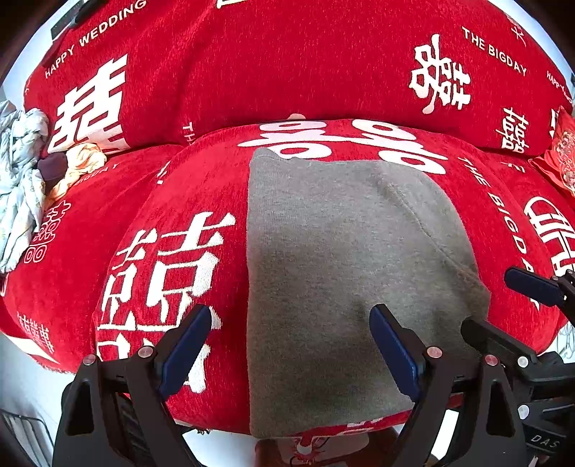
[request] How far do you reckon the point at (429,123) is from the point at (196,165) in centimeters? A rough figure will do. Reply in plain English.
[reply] It's about 53cm.
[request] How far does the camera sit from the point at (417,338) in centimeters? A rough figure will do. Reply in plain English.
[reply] About 8cm.
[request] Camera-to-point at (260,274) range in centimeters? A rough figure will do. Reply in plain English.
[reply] 16cm or so.
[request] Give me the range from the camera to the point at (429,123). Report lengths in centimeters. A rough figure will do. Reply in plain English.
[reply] The depth is 40cm.
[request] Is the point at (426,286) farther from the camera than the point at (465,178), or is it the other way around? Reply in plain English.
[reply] Farther: the point at (465,178)
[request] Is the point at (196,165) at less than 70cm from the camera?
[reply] Yes.
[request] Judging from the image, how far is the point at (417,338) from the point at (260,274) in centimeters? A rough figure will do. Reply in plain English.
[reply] Approximately 11cm.
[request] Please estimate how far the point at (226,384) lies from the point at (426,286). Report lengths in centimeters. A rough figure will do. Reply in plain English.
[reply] Close to 18cm.
